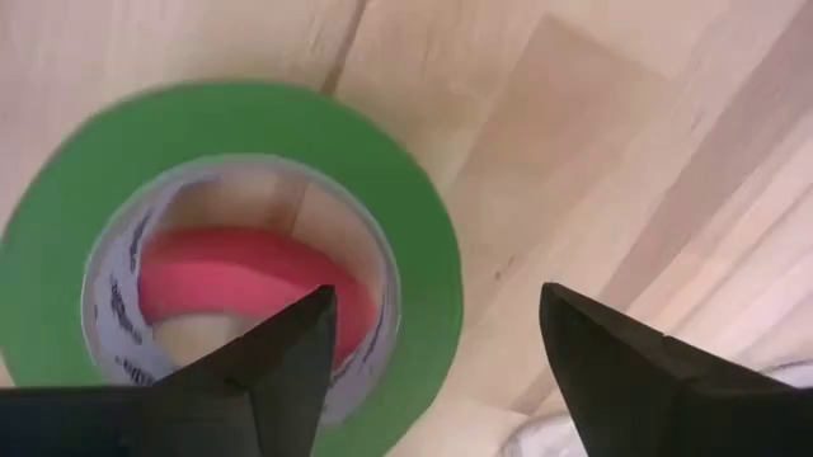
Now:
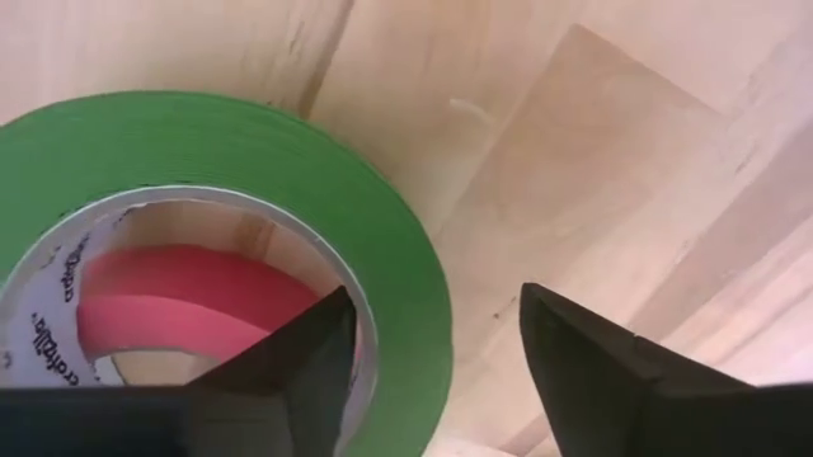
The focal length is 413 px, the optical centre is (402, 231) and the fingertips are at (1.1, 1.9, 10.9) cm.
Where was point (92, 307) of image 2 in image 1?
[148, 279]
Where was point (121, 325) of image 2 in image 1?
[172, 294]
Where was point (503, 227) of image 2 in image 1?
[501, 189]
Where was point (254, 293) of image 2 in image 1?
[287, 261]
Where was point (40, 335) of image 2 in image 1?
[114, 297]
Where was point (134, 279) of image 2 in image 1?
[182, 254]
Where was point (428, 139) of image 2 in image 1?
[433, 116]
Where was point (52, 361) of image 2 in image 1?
[123, 320]
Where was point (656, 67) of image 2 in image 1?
[615, 45]
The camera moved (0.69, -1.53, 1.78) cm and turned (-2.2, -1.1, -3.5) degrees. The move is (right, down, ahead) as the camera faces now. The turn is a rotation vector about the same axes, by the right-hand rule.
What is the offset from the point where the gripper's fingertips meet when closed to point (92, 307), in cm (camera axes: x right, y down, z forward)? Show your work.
Same point in image 1: (148, 279)
Lens distortion: small
Without the rotation = (148, 279) rotated by (2.2, 1.1, 3.5) degrees = (158, 247)
Parallax in x = 158 - 92 = 66 px
Pixels from centre = 158 - 402 = -244 px
Depth = (focal length × move right - pixels from centre × move ahead) / parallax = (413 × 0.69 - (-244) × 1.78) / 66 = (284.97 - (-434.32)) / 66 = 719.29 / 66 = 10.9 cm
Right of the camera = (x - centre x) × depth / focal length = (92 - 402) × 10.9 / 413 = -8.2 cm
Down from the camera = (y - centre y) × depth / focal length = (307 - 231) × 10.9 / 413 = 2.0 cm
Offset = (right, down, depth) - fingertips = (-8.2, 2.0, 10.9) - (1.1, 1.9, 10.9) = (-9.3, 0.1, 0.0) cm
Between the fingers? no
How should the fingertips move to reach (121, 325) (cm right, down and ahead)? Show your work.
Same point in image 1: (172, 294)
Lens distortion: small
Without the rotation = (172, 294) rotated by (2.2, 1.1, 3.5) degrees = (180, 264)
Parallax in y = 264 - 325 = -61 px
Pixels from centre = 264 - 231 = 33 px
Depth = (focal length × move down - pixels from centre × move ahead) / parallax = (413 × (-1.53) - 33 × 1.78) / (-61) = (-631.89 - 58.74) / (-61) = -690.63 / (-61) = 11.3 cm
Right of the camera = (x - centre x) × depth / focal length = (121 - 402) × 11.3 / 413 = -7.7 cm
Down from the camera = (y - centre y) × depth / focal length = (325 - 231) × 11.3 / 413 = 2.6 cm
Offset = (right, down, depth) - fingertips = (-7.7, 2.6, 11.3) - (1.1, 1.9, 10.9) = (-8.8, 0.7, 0.4) cm
Between the fingers? no
